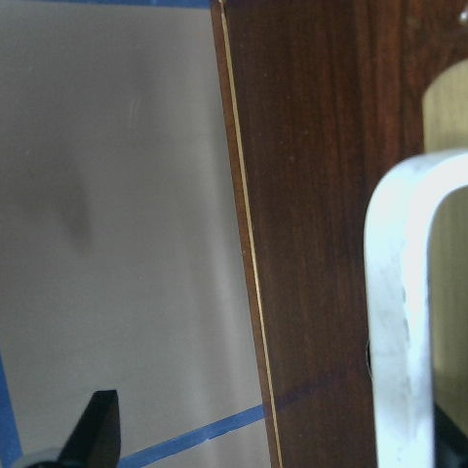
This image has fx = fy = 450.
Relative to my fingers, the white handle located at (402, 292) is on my right.
